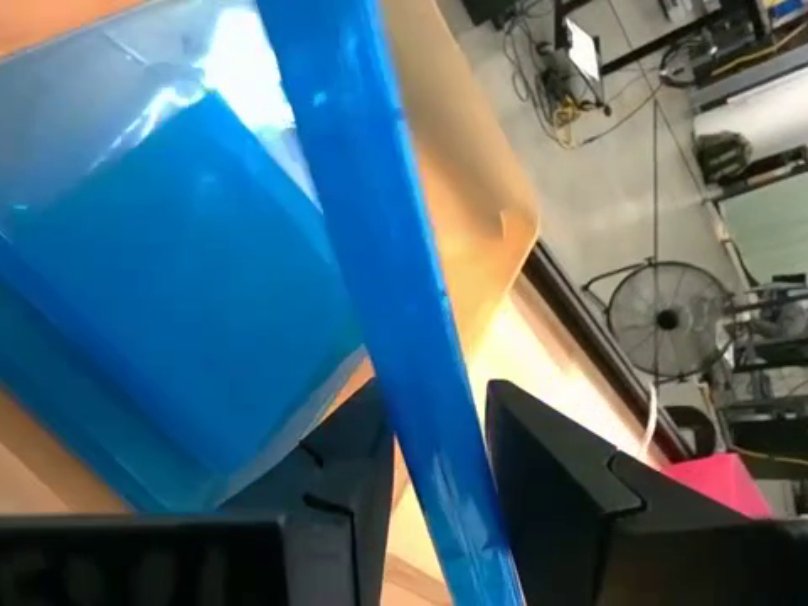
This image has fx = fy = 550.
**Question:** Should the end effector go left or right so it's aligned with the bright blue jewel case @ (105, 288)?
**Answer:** Left, as far as I can tell.

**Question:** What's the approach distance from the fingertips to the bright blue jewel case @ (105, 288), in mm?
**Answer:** 47 millimeters more.

